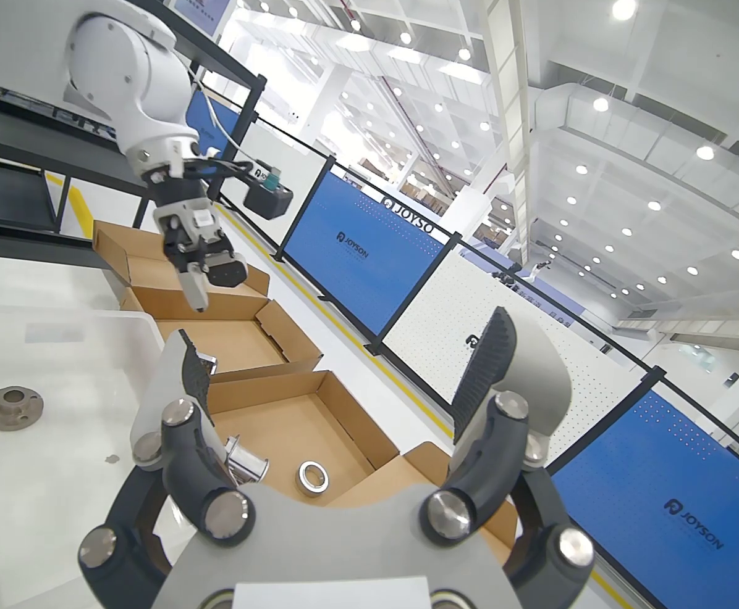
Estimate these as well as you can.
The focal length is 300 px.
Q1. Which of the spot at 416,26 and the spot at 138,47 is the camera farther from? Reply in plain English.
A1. The spot at 416,26 is further away.

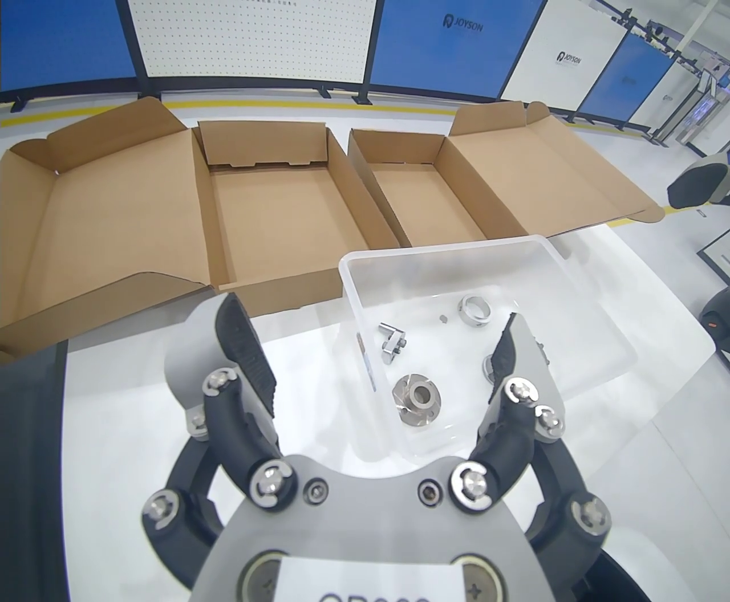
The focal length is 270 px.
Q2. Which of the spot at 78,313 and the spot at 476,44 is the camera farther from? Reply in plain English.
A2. The spot at 476,44 is further away.

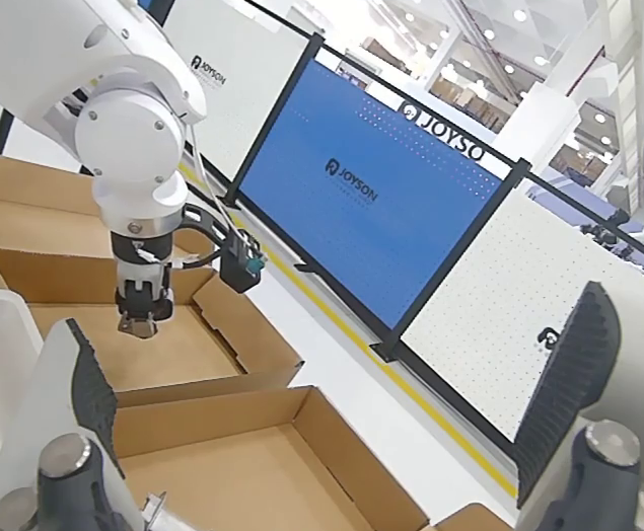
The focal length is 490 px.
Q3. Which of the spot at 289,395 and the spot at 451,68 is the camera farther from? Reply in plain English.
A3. The spot at 451,68 is further away.

